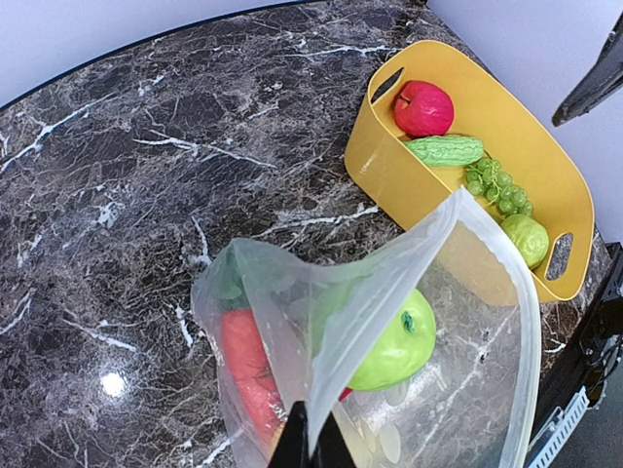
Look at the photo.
- Which of these two is further from the camera: the point at [94, 378], the point at [352, 62]?
a: the point at [94, 378] b: the point at [352, 62]
- b: the point at [352, 62]
- Depth ordering question: the point at [97, 47] in front of the point at [83, 322] relative to the camera?
a: No b: Yes
- a: No
- From the camera, how far is the point at [212, 358]?
a: 0.16 meters b: 0.29 meters
- b: 0.29 meters
- How far is the point at [83, 322] from the point at [97, 47]?
a: 0.65 meters b: 1.09 meters c: 0.39 meters d: 0.23 meters
- c: 0.39 meters
- For the log: distance between the point at [94, 378] and the point at [212, 358]?
a: 0.12 meters b: 0.09 meters
- a: 0.12 meters
